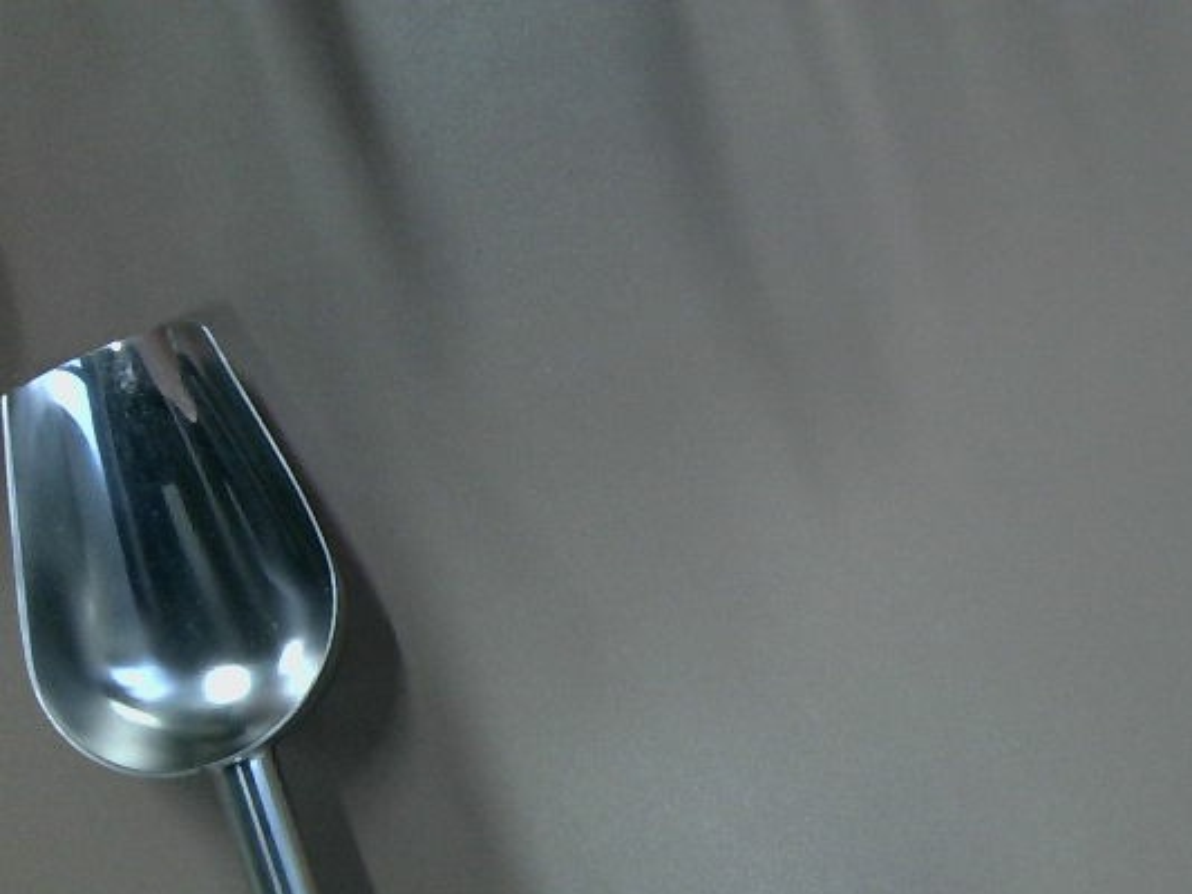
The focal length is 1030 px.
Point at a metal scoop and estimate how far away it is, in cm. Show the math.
Pixel: (175, 582)
Edges: (48, 714), (311, 689)
Size in the image = √((311 − 48)² + (714 − 689)²) = 264 px
Physical size ≈ 7.8 cm
Distance = focal length × physical size / size in the image = 1030 × 7.8 / 264 = 30.4 cm
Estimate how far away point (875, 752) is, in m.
0.38
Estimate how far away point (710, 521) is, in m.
0.37
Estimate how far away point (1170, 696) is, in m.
0.38
